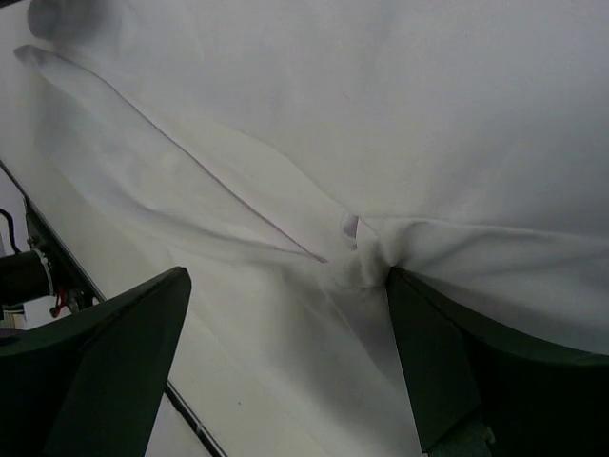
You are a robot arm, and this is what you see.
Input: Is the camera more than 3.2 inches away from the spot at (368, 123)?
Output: yep
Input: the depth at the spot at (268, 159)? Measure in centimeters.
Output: approx. 18.3 centimeters
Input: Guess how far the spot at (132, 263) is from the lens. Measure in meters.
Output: approx. 0.326 meters
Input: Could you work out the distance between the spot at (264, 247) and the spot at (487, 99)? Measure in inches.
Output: approx. 5.0 inches
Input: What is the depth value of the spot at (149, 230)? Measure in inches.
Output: approx. 11.2 inches
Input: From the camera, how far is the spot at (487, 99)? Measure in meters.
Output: approx. 0.113 meters
